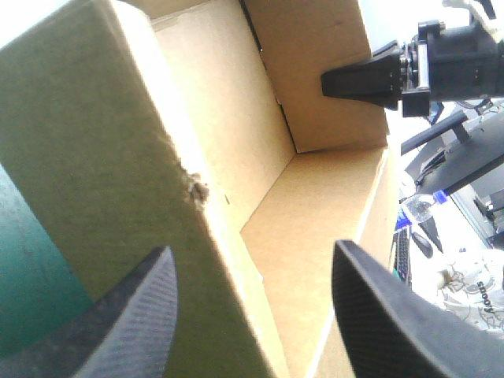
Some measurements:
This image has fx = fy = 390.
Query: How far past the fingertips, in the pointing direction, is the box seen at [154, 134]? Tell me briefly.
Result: About 0.009 m along the axis.
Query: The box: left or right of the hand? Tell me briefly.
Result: Left for the box.
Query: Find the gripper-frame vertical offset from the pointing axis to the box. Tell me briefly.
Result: 0.041 m up.
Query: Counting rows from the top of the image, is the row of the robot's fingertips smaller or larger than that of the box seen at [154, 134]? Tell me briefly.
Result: The row number is larger for the robot's fingertips.
